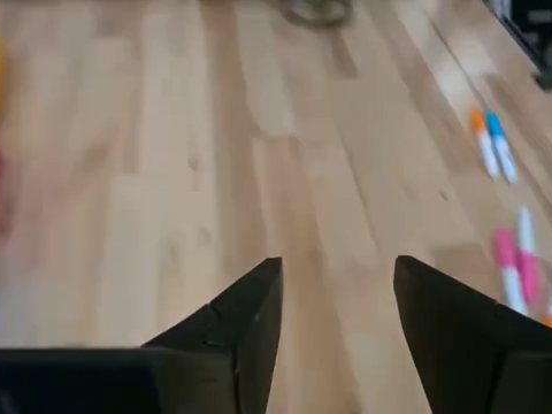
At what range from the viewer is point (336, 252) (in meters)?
0.302

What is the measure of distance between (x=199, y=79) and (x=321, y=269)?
25.8 cm

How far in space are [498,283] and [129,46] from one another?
0.463 m

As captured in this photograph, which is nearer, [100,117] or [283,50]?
[100,117]

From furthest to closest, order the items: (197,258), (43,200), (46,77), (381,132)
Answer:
(46,77), (381,132), (43,200), (197,258)

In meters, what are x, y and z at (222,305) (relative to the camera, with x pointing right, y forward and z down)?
(-0.010, 0.075, 0.019)

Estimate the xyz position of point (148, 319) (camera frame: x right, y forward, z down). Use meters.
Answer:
(-0.091, 0.275, 0.081)

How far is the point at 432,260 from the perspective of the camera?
0.296 meters

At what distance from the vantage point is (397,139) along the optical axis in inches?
14.55

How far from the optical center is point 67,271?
0.297 meters

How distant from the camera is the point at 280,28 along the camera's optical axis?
0.475m

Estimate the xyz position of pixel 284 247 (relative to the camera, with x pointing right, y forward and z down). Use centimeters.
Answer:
(0.8, 30.5, 3.3)

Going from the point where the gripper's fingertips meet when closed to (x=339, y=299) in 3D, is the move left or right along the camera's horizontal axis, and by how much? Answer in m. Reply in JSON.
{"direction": "right", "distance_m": 0.029}

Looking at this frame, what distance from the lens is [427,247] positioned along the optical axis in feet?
0.993

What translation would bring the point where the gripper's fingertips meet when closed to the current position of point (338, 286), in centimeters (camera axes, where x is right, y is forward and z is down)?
(2.9, 17.7, 4.2)

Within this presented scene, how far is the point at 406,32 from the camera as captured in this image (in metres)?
0.473

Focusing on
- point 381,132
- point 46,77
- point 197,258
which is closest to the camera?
point 197,258

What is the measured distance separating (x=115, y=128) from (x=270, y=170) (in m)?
0.162

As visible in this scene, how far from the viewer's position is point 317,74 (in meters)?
0.427

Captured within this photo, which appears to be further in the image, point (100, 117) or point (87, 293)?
point (100, 117)

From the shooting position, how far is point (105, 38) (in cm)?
46.1

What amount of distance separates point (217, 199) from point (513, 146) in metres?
0.303

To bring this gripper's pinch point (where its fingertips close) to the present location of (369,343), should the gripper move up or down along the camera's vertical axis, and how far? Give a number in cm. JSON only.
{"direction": "down", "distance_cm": 7.8}

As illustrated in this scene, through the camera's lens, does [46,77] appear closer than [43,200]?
No

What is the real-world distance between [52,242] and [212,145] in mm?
156

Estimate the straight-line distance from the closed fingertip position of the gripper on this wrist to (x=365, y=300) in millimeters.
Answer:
185

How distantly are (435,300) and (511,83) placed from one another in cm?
45.3
